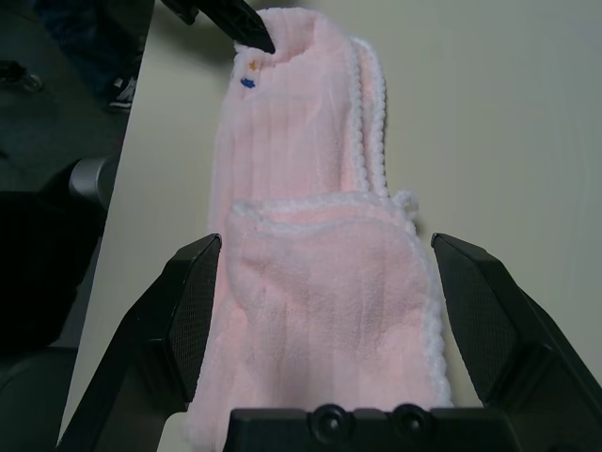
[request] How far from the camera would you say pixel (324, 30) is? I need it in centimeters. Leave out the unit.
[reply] 32.2
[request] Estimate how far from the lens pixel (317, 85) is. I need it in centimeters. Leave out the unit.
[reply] 29.4
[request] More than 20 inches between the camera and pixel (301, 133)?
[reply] nope
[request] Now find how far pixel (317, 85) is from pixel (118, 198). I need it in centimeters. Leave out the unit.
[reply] 18.1
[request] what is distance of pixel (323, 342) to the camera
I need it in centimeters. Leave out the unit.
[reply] 19.3
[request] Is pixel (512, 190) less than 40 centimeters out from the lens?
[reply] yep
